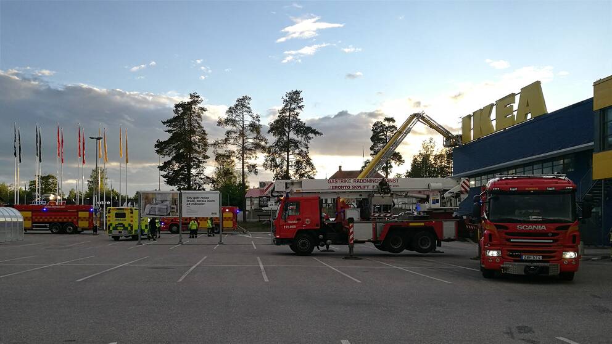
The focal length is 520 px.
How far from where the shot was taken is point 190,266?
17.6 m

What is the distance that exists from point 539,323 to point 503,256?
222 inches

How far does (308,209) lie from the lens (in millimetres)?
22953

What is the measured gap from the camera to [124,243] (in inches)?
1259

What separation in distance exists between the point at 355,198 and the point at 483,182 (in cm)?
2226

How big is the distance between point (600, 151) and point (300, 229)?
14113 mm

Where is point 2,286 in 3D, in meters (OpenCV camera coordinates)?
(-7.14, 2.70, 12.27)

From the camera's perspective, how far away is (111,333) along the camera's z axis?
7496mm

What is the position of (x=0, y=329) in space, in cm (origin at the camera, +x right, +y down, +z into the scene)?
(-449, 232, 766)

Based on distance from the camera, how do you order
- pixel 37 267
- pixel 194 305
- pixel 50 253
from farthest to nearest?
pixel 50 253, pixel 37 267, pixel 194 305

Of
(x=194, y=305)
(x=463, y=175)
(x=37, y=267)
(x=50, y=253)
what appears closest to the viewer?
(x=194, y=305)

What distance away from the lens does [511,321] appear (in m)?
8.60

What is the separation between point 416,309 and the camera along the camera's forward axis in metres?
9.61

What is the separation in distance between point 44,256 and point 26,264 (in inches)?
167

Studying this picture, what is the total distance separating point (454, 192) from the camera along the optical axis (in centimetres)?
2439

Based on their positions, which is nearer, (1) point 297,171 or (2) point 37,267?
(2) point 37,267

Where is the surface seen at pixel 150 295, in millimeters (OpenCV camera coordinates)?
(-3286, 2620, 11031)

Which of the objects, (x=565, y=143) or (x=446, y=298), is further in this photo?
(x=565, y=143)

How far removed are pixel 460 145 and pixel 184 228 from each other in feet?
89.3

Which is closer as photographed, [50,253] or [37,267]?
[37,267]

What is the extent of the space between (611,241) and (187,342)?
19770 mm

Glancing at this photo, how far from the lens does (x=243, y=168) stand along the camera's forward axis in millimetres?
61000

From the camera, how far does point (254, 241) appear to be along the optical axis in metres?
36.3
